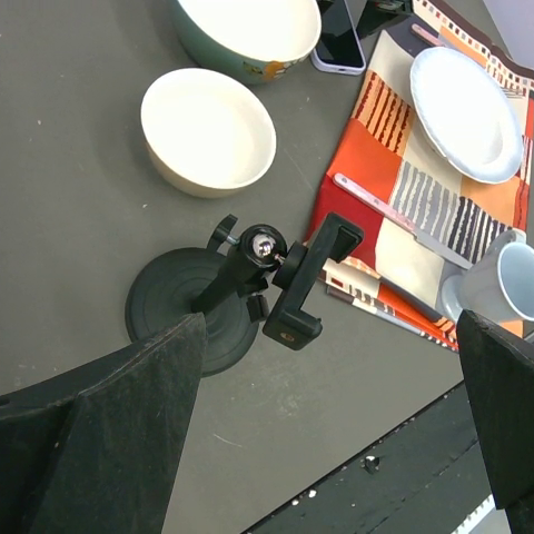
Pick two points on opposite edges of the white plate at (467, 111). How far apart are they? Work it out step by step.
True size ≈ 20.8 cm
Edge pixels: (416, 57), (514, 175)
Size in pixels = √((514 - 416)² + (175 - 57)²) = 153 px
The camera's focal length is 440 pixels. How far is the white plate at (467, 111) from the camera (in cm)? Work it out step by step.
Depth = focal length · true size / size in pixels = 440 · 20.8 / 153 = 59.8 cm
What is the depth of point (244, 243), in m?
0.23
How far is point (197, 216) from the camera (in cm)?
40.4
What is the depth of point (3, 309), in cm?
31.2
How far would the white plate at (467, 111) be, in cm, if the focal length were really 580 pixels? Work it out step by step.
Depth = focal length · true size / size in pixels = 580 · 20.8 / 153 = 78.8 cm
